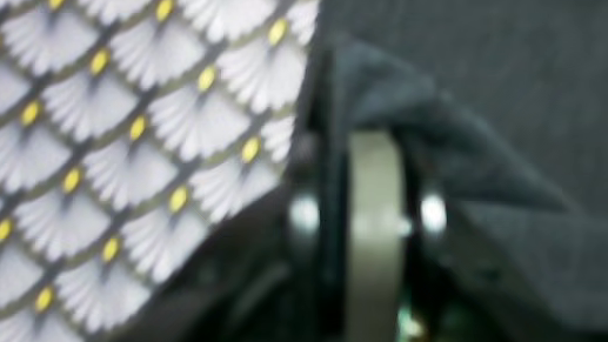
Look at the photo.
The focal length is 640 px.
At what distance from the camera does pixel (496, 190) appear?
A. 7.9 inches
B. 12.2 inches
A
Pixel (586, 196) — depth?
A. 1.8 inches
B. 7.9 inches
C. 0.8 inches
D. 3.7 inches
B
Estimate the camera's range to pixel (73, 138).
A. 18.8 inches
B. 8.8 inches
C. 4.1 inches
B
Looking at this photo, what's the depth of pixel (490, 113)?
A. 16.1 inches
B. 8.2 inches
B
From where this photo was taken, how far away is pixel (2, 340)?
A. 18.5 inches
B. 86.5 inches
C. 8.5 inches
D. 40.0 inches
C
